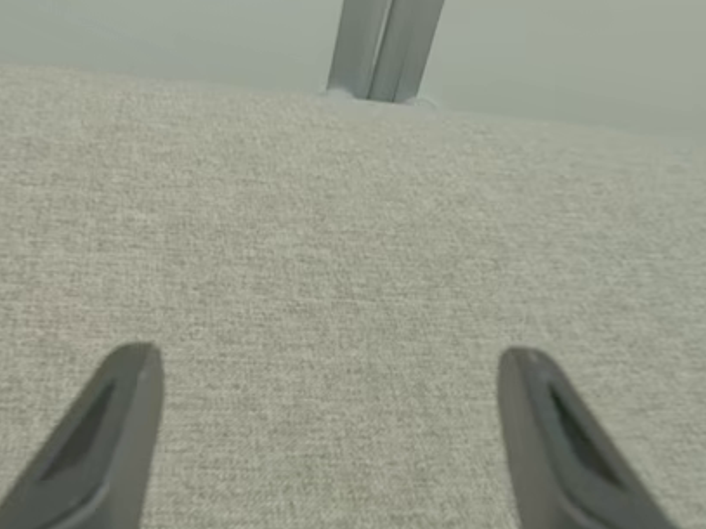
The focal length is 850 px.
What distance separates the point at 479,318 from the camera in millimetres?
235

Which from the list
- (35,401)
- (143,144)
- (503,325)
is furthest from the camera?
(143,144)

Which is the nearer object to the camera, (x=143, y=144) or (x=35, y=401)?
(x=35, y=401)

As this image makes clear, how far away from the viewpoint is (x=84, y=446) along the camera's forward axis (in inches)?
3.34

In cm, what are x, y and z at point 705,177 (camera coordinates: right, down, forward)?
(14.5, -3.6, 36.0)

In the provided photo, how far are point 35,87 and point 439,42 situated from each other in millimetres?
420

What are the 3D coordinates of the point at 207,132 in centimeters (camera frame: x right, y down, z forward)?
(-5.2, -4.7, 30.1)

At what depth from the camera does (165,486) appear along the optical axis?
16.7cm

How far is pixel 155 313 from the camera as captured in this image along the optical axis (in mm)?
208

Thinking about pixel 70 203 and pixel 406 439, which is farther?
pixel 70 203

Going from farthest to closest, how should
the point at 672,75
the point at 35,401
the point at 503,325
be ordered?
the point at 672,75 > the point at 503,325 > the point at 35,401

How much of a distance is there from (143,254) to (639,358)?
0.14 metres

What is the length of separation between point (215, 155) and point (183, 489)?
0.15 metres

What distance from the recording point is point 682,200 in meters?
0.33

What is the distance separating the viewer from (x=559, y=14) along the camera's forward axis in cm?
67.3

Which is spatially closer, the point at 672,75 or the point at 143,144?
the point at 143,144

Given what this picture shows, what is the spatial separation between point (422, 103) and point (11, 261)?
20.45 inches

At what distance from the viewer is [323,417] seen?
0.19m

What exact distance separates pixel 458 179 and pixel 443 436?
0.443ft

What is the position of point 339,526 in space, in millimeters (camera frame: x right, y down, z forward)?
(-3, 53, 168)

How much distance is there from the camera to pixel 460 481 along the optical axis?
0.18 metres

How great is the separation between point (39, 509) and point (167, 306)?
5.42 inches

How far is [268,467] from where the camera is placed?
0.18 meters
